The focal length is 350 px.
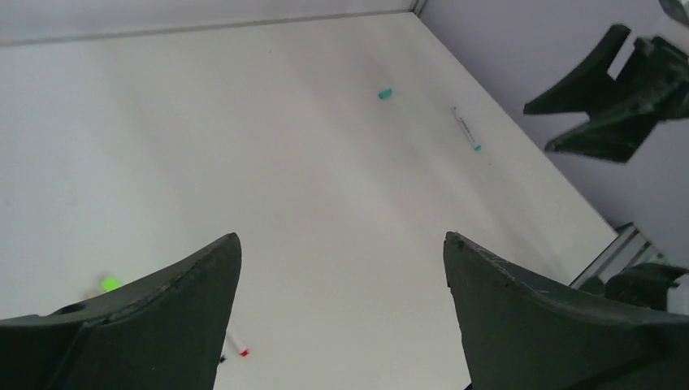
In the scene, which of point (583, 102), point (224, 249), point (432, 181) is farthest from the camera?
point (432, 181)

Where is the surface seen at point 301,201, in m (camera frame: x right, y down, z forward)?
(-0.063, 0.008, 0.499)

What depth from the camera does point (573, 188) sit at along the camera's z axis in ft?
2.37

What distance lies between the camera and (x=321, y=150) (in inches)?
21.95

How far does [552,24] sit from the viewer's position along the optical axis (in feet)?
2.32

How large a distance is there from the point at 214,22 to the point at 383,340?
1.982 ft

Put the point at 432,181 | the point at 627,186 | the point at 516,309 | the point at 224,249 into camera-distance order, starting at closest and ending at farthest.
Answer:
the point at 516,309
the point at 224,249
the point at 432,181
the point at 627,186

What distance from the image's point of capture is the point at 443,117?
703 millimetres

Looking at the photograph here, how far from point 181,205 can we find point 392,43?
1.924 ft

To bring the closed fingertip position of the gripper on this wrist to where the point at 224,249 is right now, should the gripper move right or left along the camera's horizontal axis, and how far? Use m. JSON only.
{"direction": "left", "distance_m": 0.043}

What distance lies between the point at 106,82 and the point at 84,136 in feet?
0.33

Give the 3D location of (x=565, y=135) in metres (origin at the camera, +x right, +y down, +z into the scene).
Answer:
(0.231, -0.064, 0.363)

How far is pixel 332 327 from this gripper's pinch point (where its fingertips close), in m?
0.31

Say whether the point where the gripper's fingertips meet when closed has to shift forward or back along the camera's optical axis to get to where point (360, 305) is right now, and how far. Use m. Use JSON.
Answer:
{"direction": "forward", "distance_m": 0.300}

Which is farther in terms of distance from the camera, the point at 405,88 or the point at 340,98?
the point at 405,88

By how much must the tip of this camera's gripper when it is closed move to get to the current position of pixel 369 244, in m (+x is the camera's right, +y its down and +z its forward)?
(0.034, 0.050, 0.349)

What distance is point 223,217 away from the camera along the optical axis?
450mm

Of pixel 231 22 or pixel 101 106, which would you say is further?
pixel 231 22

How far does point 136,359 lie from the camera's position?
74mm

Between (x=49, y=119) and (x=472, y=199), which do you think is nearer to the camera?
(x=49, y=119)

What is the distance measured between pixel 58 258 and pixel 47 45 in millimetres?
337

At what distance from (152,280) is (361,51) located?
71.9cm

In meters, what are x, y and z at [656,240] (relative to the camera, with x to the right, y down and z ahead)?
(0.624, 0.088, 0.694)

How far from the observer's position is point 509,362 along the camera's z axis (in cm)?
8.9

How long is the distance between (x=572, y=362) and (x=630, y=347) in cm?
1.5

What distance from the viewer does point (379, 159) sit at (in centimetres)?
58.8

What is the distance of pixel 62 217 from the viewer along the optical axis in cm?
39.0
